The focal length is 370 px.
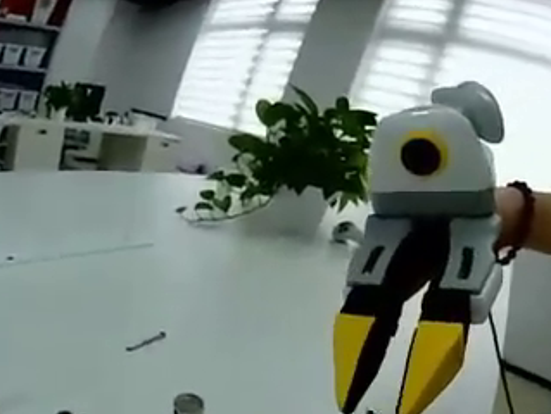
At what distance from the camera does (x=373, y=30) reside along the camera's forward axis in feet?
9.016

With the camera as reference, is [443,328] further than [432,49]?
No

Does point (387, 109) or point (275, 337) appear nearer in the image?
point (275, 337)

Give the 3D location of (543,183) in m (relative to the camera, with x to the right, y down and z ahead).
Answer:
(1.699, -0.213, 1.904)

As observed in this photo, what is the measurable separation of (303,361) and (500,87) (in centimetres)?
252.2

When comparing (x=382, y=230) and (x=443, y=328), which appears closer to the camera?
(x=443, y=328)

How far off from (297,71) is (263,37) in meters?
0.801

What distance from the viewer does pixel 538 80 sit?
1.935 metres

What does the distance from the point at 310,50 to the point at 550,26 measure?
2.049 metres

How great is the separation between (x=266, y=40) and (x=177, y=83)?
148.2cm

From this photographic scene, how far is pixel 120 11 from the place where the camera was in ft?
15.680

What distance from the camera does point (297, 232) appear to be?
93.3 centimetres

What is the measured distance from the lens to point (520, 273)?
191.2 centimetres

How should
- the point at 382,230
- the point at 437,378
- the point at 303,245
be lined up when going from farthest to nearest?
the point at 303,245 > the point at 382,230 > the point at 437,378

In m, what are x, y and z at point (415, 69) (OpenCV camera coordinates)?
(1.010, -1.095, 2.538)

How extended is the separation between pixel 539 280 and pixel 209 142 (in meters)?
3.396

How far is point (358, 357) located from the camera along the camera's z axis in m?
0.146

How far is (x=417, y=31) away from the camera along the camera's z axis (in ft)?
8.335

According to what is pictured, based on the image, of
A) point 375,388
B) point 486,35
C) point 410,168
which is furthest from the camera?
point 486,35

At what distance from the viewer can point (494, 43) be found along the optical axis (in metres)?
2.140

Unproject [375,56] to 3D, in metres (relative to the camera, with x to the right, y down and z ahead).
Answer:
(0.755, -1.274, 2.771)

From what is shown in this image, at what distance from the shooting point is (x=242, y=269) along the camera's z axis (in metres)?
0.605

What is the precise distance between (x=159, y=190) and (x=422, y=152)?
0.960m
